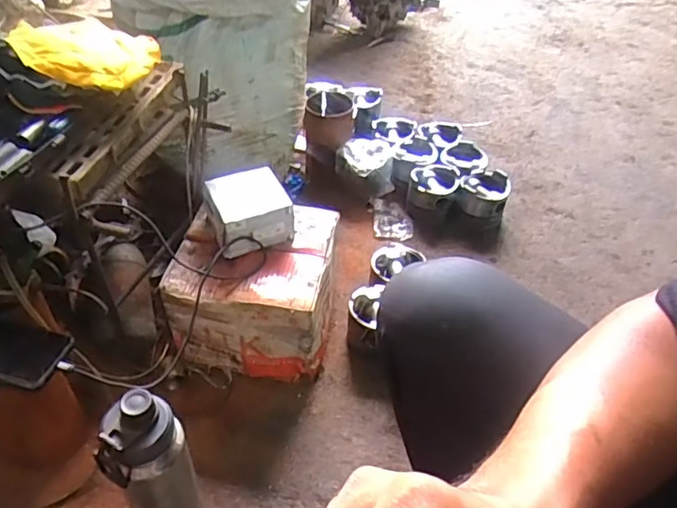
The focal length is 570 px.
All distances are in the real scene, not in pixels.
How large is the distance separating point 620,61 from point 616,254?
0.834 metres

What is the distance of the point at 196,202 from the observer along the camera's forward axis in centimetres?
92.7

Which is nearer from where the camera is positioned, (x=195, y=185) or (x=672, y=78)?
(x=195, y=185)

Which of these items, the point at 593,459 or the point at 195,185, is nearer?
the point at 593,459

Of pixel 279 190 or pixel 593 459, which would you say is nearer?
pixel 593 459

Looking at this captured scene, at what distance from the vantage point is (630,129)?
1438mm

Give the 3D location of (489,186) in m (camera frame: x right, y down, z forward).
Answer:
(0.288, -0.129, 1.121)

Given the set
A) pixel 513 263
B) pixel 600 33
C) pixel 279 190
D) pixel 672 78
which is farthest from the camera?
pixel 600 33

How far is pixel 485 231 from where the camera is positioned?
1.141 meters

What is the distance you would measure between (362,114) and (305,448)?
0.794 m

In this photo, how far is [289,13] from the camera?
110.6cm

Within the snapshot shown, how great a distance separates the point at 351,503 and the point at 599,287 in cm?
96.2

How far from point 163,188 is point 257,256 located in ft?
1.504

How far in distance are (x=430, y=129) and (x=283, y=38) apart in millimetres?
376

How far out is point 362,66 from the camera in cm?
164.2

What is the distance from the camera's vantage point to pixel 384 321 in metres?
0.442

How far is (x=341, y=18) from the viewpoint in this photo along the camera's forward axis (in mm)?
1853

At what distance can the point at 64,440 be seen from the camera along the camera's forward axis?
0.710 metres

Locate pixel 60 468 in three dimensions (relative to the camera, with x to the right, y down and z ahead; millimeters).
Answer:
(-387, 299, 764)

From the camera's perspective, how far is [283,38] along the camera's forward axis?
1.122 meters

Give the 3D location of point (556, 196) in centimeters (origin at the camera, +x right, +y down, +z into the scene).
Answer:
(45.4, -11.8, 122.9)

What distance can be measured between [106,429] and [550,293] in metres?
0.782

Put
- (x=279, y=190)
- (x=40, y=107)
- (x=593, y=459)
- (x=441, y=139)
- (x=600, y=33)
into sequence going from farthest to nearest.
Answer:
(x=600, y=33) > (x=441, y=139) > (x=279, y=190) > (x=40, y=107) > (x=593, y=459)
